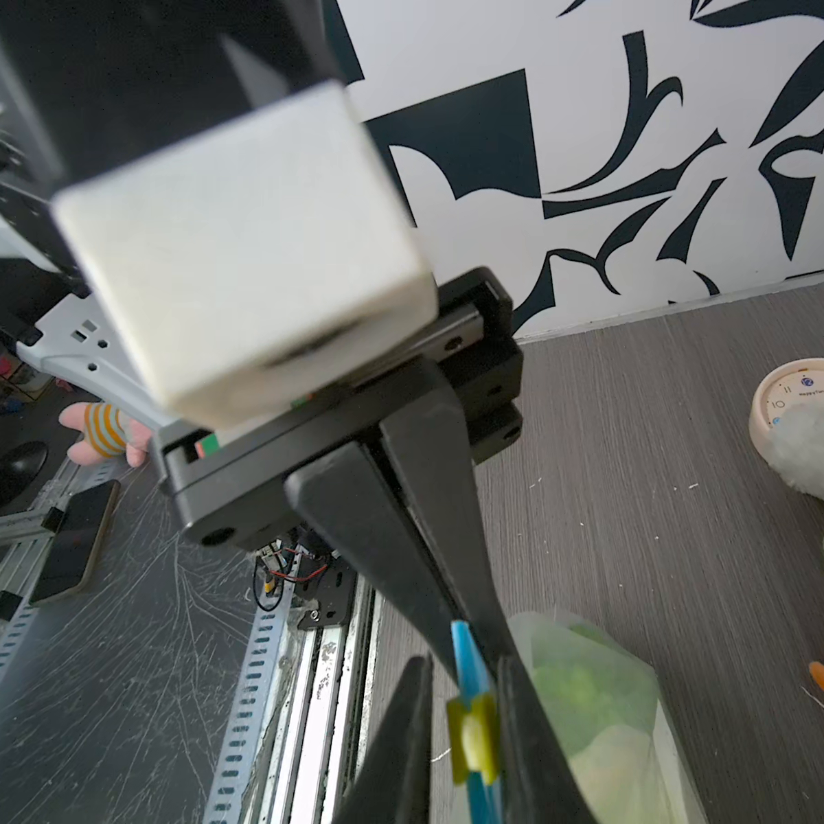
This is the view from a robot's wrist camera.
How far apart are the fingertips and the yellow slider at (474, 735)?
9 millimeters
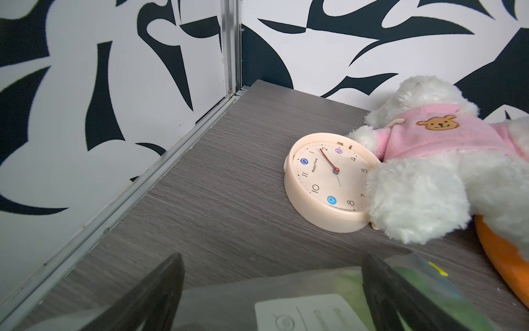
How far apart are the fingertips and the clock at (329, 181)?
130 millimeters
